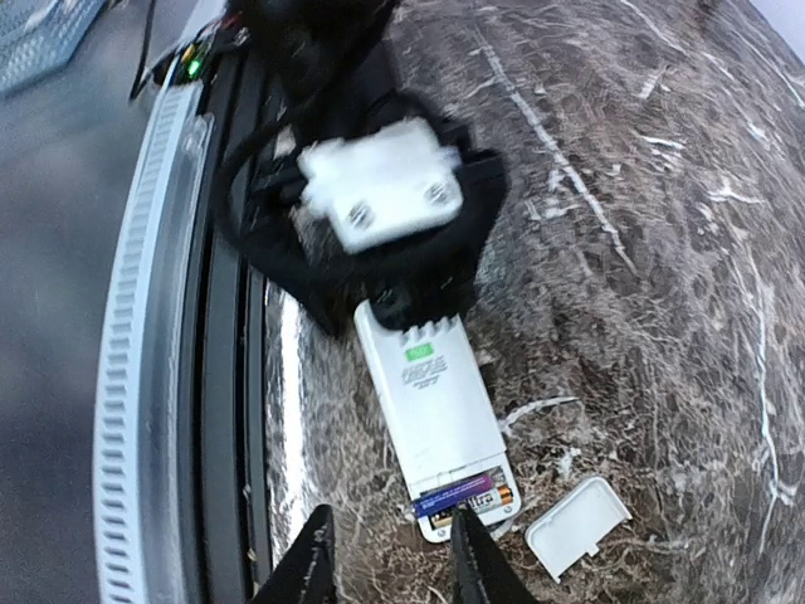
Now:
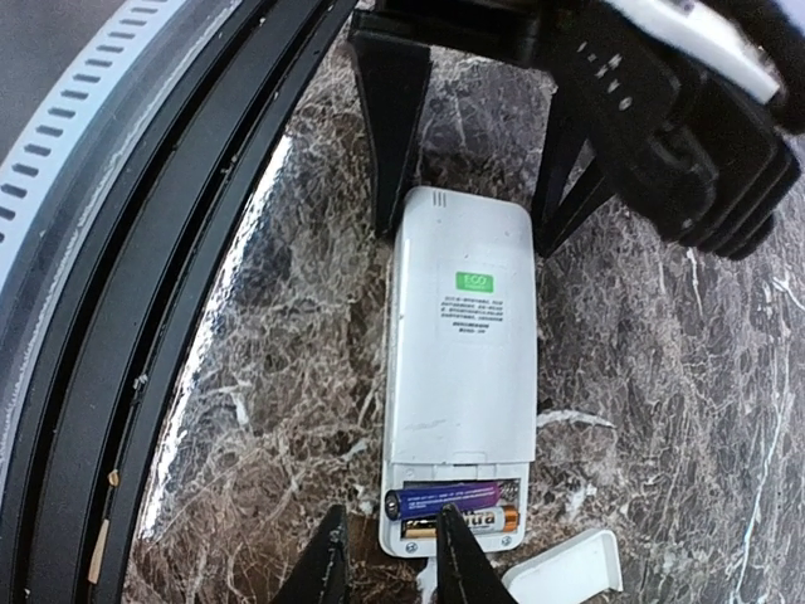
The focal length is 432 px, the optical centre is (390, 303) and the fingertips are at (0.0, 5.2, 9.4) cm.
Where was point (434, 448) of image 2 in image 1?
[430, 466]
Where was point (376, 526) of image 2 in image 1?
[419, 527]
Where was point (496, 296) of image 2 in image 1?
[437, 354]
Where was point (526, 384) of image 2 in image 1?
[478, 403]
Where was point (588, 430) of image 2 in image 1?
[554, 410]
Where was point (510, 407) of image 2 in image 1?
[472, 422]
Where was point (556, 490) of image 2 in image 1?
[544, 461]
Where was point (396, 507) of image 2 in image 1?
[417, 511]
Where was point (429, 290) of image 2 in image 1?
[390, 371]
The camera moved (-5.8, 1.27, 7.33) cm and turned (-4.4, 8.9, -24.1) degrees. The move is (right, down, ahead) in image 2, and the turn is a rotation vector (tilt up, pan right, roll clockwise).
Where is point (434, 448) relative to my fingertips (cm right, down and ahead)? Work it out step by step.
Match in image 1: (430, 466)
Lens distortion: small
Without the rotation = (430, 466) rotated by (4.4, -8.9, 24.1) degrees = (302, 420)
Disparity in x = 302 - 434 = -132 px
Pixels from centre = 302 - 390 = -88 px
Depth = (focal length · move right - pixels from centre · move ahead) / disparity = (432 · (-5.8) - (-88) · 7.33) / (-132) = (-2505.6 - (-645.04)) / (-132) = -1860.56 / (-132) = 14.1 cm
Right of the camera ≈ 1.5 cm
Down from the camera ≈ 5.0 cm
From the fingertips = (right, down, depth) - fingertips = (1.5, 5.0, 14.1) - (0.0, 5.2, 9.4) = (1.5, -0.2, 4.7) cm
If I closed now, would that point be between the fingertips? no
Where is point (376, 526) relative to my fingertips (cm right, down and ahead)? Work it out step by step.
Match in image 1: (419, 527)
Lens distortion: too large to triangulate
Depth by eye ≈ 14.2 cm
Right of the camera ≈ -0.5 cm
Down from the camera ≈ 8.1 cm
From the fingertips = (right, down, depth) - fingertips = (-0.5, 8.1, 14.2) - (0.0, 5.2, 9.4) = (-0.5, 2.9, 4.8) cm
If I closed now, would that point be between the fingertips? no
